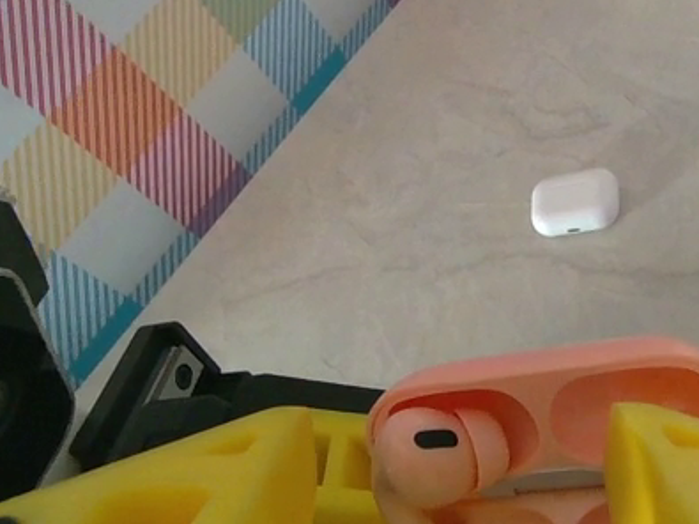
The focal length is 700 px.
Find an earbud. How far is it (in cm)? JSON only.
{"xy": [434, 455], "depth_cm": 10.4}
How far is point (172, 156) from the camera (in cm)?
68.5
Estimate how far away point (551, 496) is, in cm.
11.1
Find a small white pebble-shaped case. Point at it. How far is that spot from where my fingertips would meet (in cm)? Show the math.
Where the fingertips would meet: at (459, 441), depth ≈ 9.3 cm
Small white pebble-shaped case: at (576, 202), depth ≈ 45.9 cm
Forward = object depth − fingertip depth = 45.9 − 9.3 = 36.6 cm
Right of the fingertips ≈ 8.3 cm
Down from the fingertips ≈ -2.0 cm
Straight-line distance = √(forward² + right² + down²) = √(36.6² + 8.3² + (-2.0)²) = 37.6 cm
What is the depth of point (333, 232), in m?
0.58
